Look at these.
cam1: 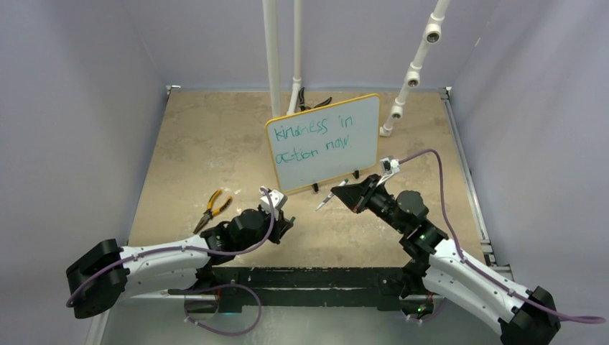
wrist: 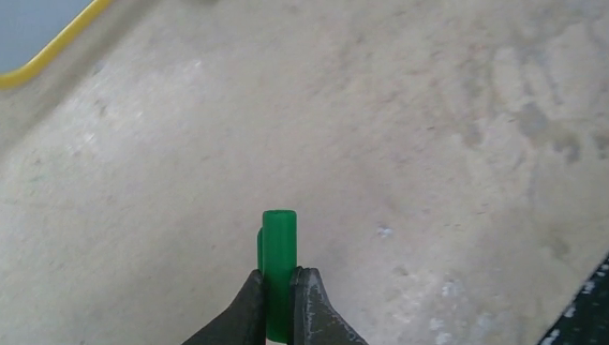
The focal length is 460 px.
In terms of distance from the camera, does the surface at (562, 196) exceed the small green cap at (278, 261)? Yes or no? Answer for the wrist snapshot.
yes
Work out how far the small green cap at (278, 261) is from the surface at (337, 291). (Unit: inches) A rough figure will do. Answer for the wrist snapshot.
Best guess: 3 inches.
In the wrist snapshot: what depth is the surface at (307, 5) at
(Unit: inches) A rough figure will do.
The camera is 10 inches from the surface at (307, 5).
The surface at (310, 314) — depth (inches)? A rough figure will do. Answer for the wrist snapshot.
4 inches from the camera.
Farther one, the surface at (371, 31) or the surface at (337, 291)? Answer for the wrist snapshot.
The surface at (371, 31) is more distant.
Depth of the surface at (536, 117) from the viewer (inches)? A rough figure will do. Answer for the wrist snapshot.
It's 11 inches away.
